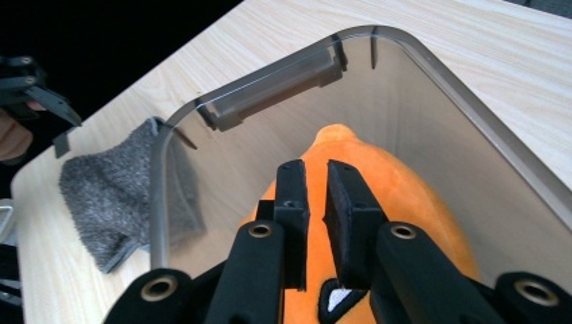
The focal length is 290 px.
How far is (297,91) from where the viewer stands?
0.644 feet

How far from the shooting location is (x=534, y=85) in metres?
0.26

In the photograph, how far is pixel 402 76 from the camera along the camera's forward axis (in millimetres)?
170

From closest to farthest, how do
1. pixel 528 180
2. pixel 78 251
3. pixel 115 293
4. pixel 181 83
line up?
pixel 528 180
pixel 115 293
pixel 78 251
pixel 181 83

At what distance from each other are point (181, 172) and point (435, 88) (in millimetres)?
154

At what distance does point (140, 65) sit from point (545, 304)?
909 millimetres

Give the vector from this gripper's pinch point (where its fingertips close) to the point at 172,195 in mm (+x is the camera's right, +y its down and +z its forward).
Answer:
(-71, 11, 47)

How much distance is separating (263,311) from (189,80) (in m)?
0.41

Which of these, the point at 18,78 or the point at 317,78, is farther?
the point at 18,78

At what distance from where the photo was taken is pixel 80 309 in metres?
0.28

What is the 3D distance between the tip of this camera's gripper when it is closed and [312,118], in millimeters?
112

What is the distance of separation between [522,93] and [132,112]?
18.02 inches

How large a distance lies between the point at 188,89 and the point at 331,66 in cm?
27.6

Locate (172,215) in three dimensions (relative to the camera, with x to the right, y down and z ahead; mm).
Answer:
(-59, 28, 152)

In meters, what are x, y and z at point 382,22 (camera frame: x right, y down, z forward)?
(0.119, -0.172, 0.359)

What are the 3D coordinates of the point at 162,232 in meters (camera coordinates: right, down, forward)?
(-0.061, 0.035, 0.144)

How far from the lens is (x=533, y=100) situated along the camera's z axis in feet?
0.83

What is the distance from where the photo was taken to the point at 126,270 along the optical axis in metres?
0.29

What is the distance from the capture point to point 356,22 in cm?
37.3

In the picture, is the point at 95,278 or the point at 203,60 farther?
the point at 203,60

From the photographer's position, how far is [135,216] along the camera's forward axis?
27.8 centimetres

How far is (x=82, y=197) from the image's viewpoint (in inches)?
11.72

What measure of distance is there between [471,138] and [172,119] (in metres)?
0.17

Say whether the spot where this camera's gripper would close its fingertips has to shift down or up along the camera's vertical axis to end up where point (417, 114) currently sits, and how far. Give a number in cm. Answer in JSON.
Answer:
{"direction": "up", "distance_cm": 3.5}

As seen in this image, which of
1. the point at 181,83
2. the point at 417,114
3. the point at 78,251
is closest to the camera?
the point at 417,114

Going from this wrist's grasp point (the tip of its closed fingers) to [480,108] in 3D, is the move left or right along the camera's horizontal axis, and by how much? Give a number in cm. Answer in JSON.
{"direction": "right", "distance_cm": 7.6}
